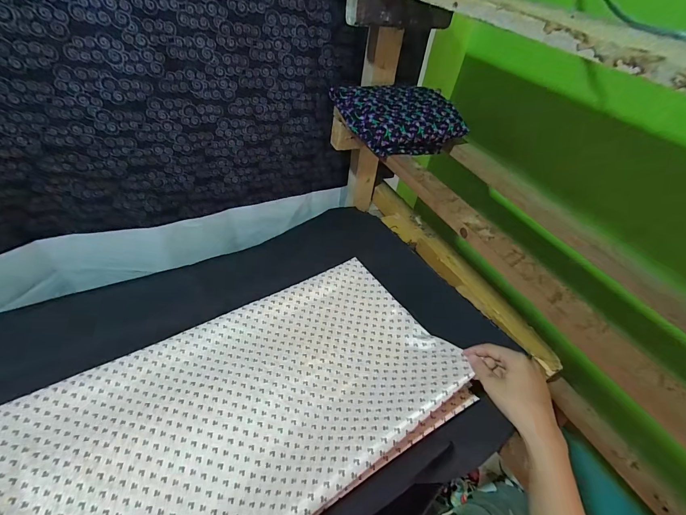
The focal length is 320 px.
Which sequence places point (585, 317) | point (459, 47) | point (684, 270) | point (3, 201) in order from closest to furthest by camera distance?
point (585, 317)
point (684, 270)
point (3, 201)
point (459, 47)

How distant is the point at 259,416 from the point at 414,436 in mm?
202

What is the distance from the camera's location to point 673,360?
56.6 cm

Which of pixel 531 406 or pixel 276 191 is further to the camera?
pixel 276 191

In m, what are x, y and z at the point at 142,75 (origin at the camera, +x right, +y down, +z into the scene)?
(-0.320, -0.289, 0.511)

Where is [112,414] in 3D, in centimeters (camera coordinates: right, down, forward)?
(-29.4, 20.1, 41.0)

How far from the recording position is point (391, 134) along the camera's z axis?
1.686 ft

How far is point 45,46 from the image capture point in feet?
1.462

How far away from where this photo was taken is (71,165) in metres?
0.561

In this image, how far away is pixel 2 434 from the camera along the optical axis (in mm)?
375

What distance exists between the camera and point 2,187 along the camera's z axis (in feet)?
1.748

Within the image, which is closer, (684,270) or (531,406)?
(531,406)

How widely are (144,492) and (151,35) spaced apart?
61.4cm

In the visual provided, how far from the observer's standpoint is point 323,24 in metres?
0.586

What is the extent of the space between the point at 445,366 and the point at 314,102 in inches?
22.57

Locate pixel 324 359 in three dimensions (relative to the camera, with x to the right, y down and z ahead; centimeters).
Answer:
(-2.9, 15.7, 49.3)

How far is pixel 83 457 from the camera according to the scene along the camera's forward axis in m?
0.372

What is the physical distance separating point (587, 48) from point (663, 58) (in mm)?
55

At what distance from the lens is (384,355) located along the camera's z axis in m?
0.497

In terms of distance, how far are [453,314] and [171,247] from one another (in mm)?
627

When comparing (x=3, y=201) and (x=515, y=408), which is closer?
(x=515, y=408)

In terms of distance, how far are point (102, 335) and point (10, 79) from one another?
394 millimetres

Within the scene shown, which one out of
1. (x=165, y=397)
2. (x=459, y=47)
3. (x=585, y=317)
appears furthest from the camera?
(x=459, y=47)
